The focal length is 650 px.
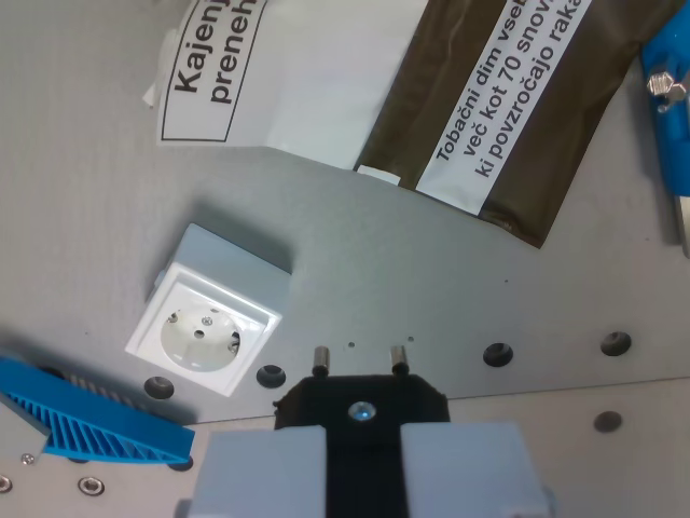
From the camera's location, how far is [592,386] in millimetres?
409

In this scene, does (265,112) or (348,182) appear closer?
(265,112)

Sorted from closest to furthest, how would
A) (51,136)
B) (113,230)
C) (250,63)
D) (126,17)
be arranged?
(250,63) → (126,17) → (51,136) → (113,230)

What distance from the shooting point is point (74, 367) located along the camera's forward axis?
15.85 inches

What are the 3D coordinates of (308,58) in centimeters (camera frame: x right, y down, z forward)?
(-1.4, -9.3, 30.3)

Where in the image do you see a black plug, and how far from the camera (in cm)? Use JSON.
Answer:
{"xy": [361, 401], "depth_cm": 12.2}

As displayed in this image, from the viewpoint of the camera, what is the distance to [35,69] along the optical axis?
323 millimetres

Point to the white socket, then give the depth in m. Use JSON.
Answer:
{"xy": [205, 322], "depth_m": 0.350}

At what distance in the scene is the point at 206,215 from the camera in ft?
1.17

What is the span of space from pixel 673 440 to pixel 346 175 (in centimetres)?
27.9

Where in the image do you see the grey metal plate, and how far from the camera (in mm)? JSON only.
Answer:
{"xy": [431, 281], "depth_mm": 375}

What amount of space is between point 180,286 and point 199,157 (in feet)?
0.23

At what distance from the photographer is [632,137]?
33.6cm

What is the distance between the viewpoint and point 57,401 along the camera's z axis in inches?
14.93

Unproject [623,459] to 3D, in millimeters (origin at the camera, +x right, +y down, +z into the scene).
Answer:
(186, 128, 437)

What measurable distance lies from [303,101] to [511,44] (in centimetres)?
9.9

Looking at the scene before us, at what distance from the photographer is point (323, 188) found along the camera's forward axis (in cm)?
34.9

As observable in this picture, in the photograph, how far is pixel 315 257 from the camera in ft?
1.21

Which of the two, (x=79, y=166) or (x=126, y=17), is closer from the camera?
(x=126, y=17)

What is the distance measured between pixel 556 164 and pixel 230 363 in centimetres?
18.9
